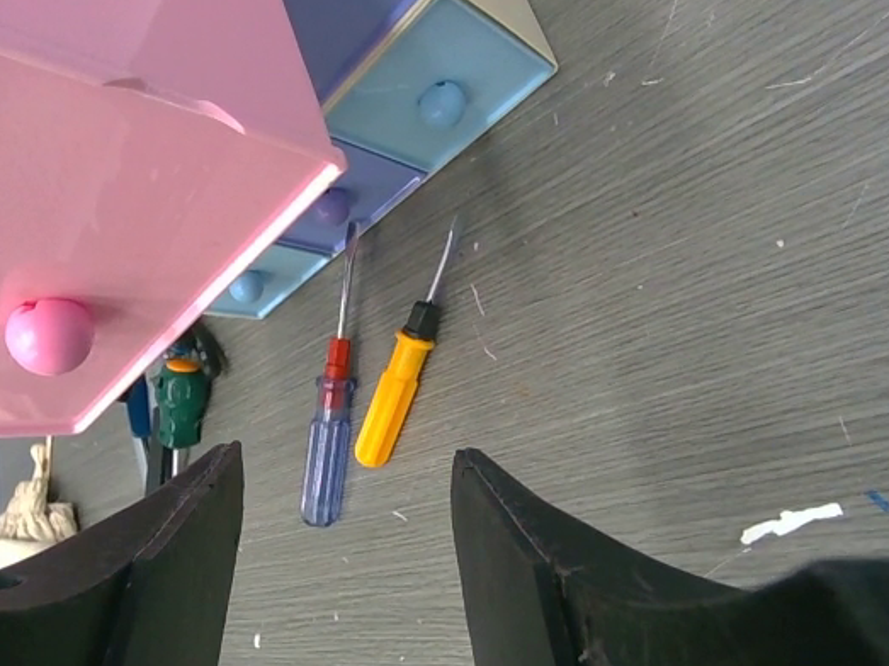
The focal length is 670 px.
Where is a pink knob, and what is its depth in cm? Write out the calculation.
Location: (48, 330)
Edge pixels: (50, 299), (50, 374)
Apparent span = 374 - 299 = 75 px
Actual span ~ 1.7 cm
Depth = focal length * actual span / apparent span = 670 * 1.7 / 75 = 15.2 cm
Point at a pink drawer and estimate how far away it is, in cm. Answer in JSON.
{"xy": [101, 152], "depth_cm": 11.4}
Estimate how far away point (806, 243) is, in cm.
21.4
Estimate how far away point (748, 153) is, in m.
0.227
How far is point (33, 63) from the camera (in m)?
0.094
